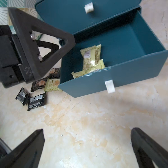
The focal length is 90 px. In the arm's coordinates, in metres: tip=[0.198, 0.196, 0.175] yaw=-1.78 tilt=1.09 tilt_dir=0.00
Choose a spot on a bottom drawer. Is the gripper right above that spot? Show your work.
Bottom drawer: pixel (118, 75)
Going straight down, the gripper lands at: (111, 144)
Gap right in the image ≈ 0.044 m
Gap up in the image ≈ 0.095 m
Image right, in the arm's axes = (cos(yaw), sin(yaw)) = (cos(-1.78), sin(-1.78)) = (-0.208, -0.978)
Image up, in the arm's axes = (-sin(yaw), cos(yaw)) = (0.978, -0.208)
Move = gap right × image right + gap up × image up = 0.044 × (-0.208, -0.978) + 0.095 × (0.978, -0.208) = (0.084, -0.063) m
New position = tip + move = (0.198, 0.196) + (0.084, -0.063) = (0.282, 0.133) m
Length of the move = √(0.084² + (-0.063)²) = 0.105 m
Lined up (within 0.02 m)? 0.105 ≥ 0.02, so no
